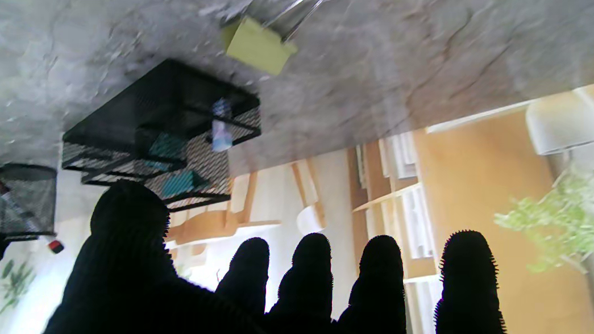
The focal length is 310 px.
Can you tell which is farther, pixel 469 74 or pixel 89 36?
pixel 469 74

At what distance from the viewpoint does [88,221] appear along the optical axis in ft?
2.750

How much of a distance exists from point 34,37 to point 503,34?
14.09 inches

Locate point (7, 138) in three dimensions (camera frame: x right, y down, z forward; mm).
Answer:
(-322, -31, 345)

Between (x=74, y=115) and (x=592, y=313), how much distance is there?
60.1 cm

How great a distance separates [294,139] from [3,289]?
3.389 ft

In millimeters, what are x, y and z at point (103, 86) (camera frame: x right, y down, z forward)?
(-167, -69, 271)

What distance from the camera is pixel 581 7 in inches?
9.57

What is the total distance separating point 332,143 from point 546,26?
293mm

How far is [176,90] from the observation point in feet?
0.874

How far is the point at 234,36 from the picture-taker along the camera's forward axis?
210mm

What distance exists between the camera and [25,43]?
0.690 ft

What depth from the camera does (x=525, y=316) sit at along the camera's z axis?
35.5 centimetres

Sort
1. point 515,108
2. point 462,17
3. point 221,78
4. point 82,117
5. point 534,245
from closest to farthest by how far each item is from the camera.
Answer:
point 462,17
point 221,78
point 82,117
point 534,245
point 515,108

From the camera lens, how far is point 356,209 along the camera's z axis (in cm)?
48.4

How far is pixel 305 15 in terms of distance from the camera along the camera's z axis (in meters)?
0.217

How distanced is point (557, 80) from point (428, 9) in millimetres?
260

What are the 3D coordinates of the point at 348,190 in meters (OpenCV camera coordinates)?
(0.085, 0.038, 0.506)

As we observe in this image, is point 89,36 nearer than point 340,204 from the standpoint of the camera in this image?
Yes

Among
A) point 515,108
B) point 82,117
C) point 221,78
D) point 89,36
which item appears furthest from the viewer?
point 515,108

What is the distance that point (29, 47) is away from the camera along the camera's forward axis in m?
0.214

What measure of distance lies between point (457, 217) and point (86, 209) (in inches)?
31.83
